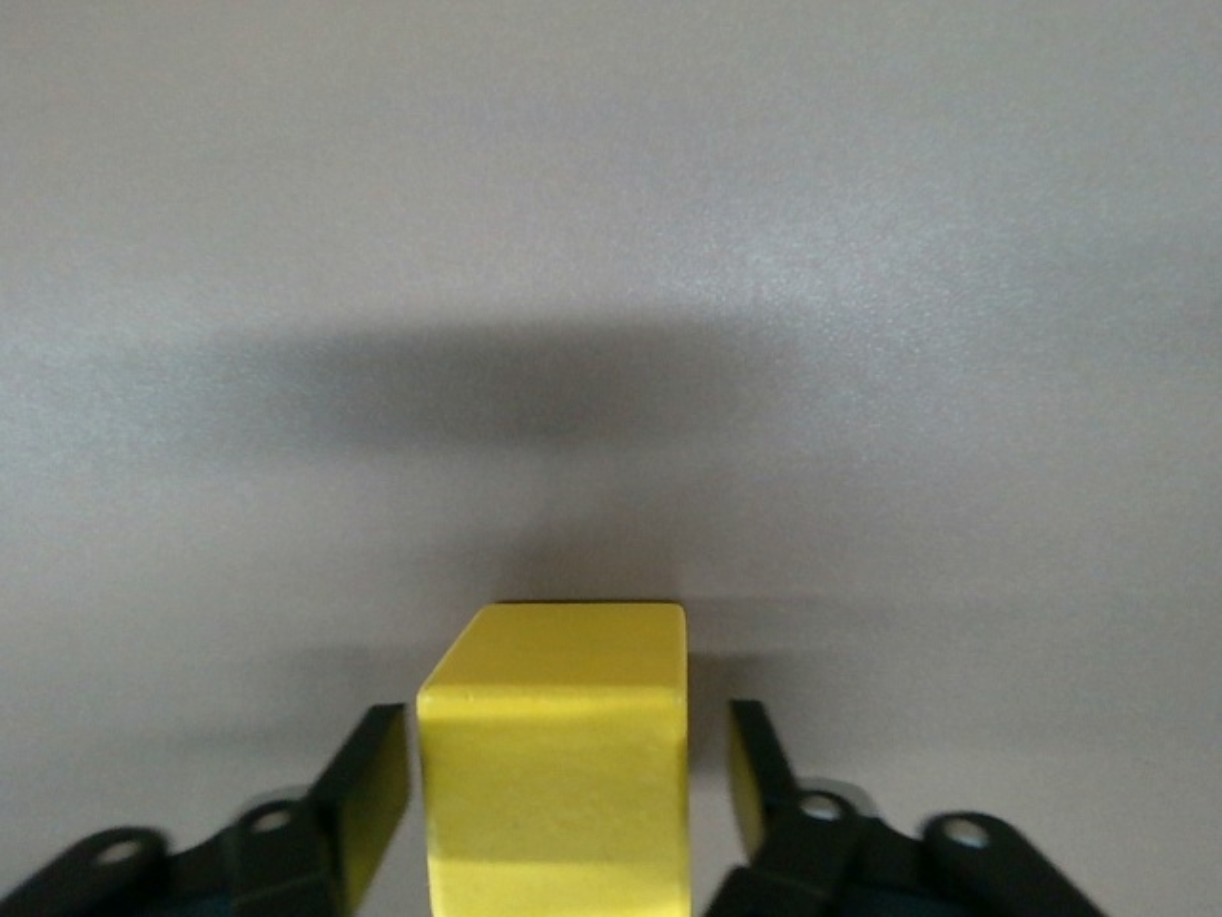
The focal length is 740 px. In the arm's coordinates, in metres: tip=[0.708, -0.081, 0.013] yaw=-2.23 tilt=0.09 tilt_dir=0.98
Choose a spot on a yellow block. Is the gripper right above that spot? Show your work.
Yellow block: pixel (554, 707)
Where the gripper would land: (567, 730)
Gap right in the image: about 0.003 m
Gap up in the image: about 0.021 m
Image right, in the arm's axes = (cos(yaw), sin(yaw)) = (cos(-2.23), sin(-2.23)) = (-0.612, -0.790)
Image up, in the arm's axes = (-sin(yaw), cos(yaw)) = (0.790, -0.612)
Move = gap right * image right + gap up * image up = 0.003 * (-0.612, -0.790) + 0.021 * (0.790, -0.612) = (0.015, -0.015) m
New position = tip + move = (0.708, -0.081) + (0.015, -0.015) = (0.723, -0.096) m
Length of the move = sqrt(0.015^2 + (-0.015)^2) = 0.021 m
Lined up (within 0.02 m)? 0.021 >= 0.02, so no
